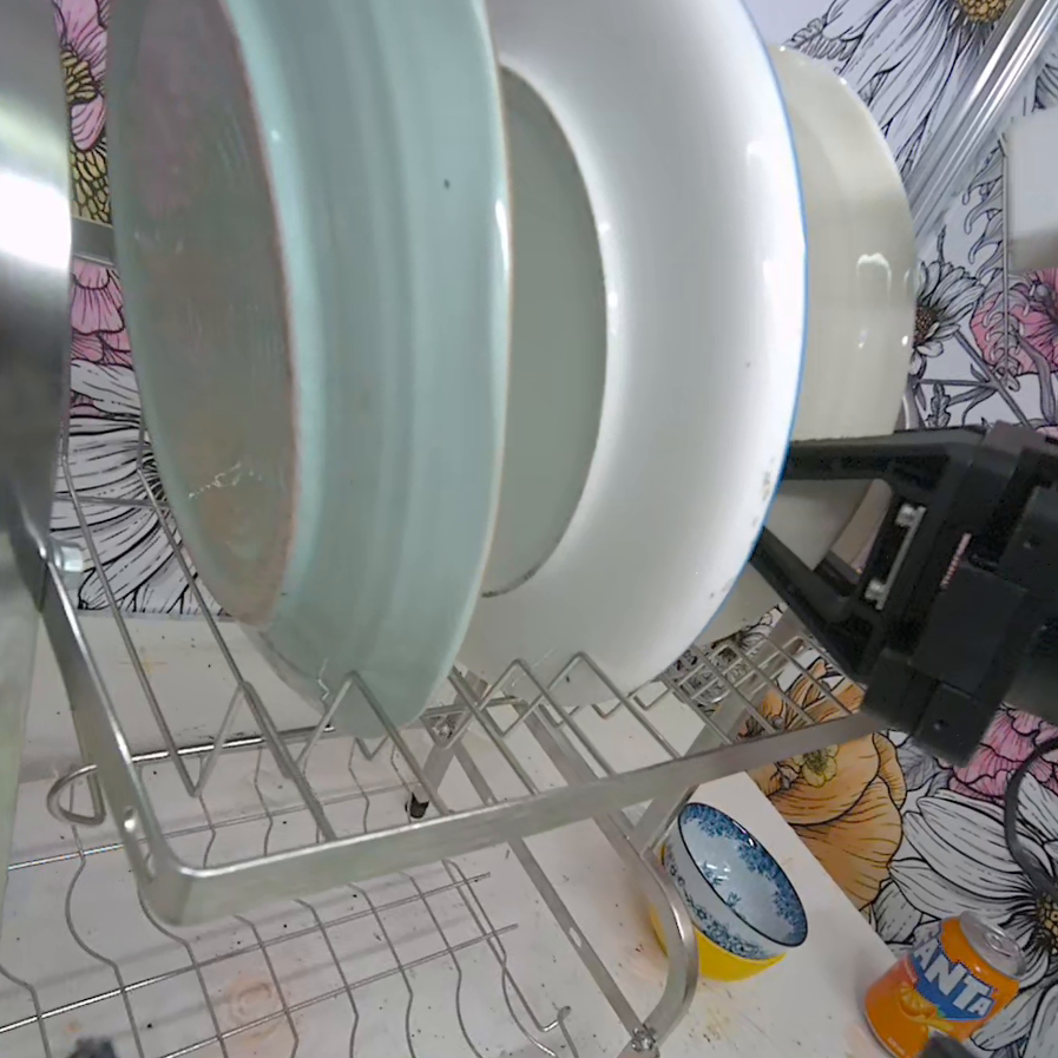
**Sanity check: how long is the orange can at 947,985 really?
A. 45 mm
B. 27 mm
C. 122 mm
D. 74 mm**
C

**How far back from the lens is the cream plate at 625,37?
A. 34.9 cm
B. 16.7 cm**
B

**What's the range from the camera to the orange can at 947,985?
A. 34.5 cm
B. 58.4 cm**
B

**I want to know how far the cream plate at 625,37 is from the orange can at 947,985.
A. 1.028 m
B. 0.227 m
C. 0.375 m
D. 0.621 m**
D

